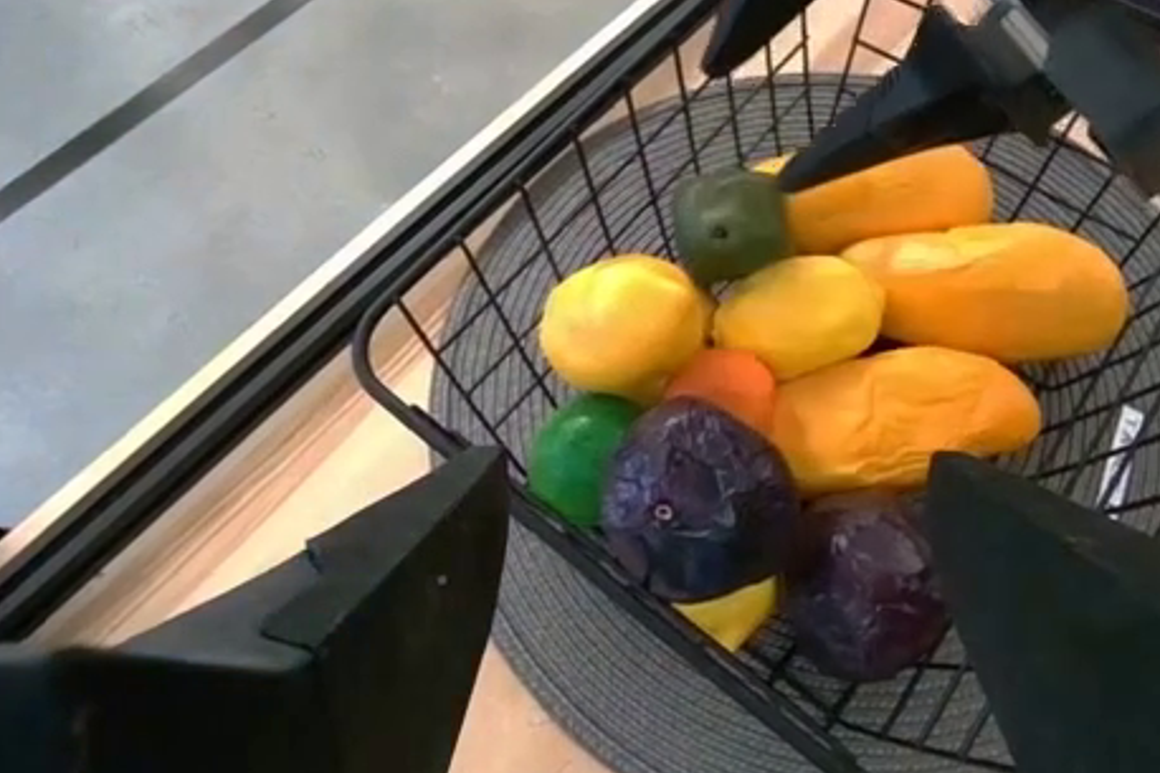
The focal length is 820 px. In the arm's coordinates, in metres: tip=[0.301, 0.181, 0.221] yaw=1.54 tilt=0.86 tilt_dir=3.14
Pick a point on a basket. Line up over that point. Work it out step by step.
Basket: at (1128, 391)
Spot straight below the gripper: (712, 696)
Error right in the picture ≈ 0.188 m
Error up in the picture ≈ 0.122 m
Picture right, in the arm's axes = (cos(yaw), sin(yaw)) = (cos(1.54), sin(1.54)) = (0.031, 1.000)
Picture up, in the arm's axes = (-sin(yaw), cos(yaw)) = (-1.000, 0.031)
Move = error right × picture right + error up × picture up = 0.188 × (0.031, 1.000) + 0.122 × (-1.000, 0.031) = (-0.116, 0.192) m
Goal = tip + move = (0.301, 0.181) + (-0.116, 0.192) = (0.185, 0.373) m
Distance to move = √((-0.116)² + 0.192²) = 0.224 m
Lined up before the move (within 0.02 m)? 0.224 ≥ 0.02, so no
